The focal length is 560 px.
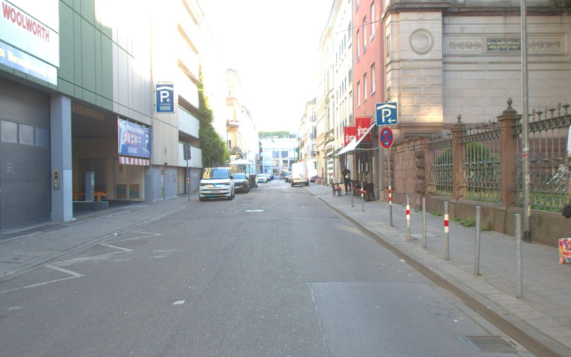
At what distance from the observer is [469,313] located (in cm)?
632

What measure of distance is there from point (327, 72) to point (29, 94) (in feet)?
136

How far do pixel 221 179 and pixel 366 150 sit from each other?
8.51 metres

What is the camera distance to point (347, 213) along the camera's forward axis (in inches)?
810

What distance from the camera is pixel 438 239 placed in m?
11.8

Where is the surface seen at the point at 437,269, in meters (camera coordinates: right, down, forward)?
(2.33, 1.33, 8.60)

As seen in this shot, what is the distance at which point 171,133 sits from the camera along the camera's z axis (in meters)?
35.2

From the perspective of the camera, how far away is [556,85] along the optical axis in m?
24.9

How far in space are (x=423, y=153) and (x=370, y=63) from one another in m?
11.4

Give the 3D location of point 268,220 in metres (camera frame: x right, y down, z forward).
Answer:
(-0.54, 1.25, 17.52)

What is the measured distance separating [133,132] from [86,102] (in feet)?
20.0

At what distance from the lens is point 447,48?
2496 cm

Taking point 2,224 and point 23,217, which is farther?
point 23,217

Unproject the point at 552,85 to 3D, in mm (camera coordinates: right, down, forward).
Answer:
(11888, -3957, 24855)

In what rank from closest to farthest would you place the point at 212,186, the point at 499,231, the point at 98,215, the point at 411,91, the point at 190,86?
the point at 499,231 < the point at 98,215 < the point at 411,91 < the point at 212,186 < the point at 190,86

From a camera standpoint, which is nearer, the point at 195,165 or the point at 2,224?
the point at 2,224

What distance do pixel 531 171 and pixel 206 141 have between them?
40.0m

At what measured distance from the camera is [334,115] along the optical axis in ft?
170

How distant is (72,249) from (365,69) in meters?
22.1

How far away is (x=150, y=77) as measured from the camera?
99.8 ft

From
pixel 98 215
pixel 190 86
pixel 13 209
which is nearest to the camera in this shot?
pixel 13 209

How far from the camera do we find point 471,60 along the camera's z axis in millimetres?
24834

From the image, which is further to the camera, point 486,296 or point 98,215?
point 98,215
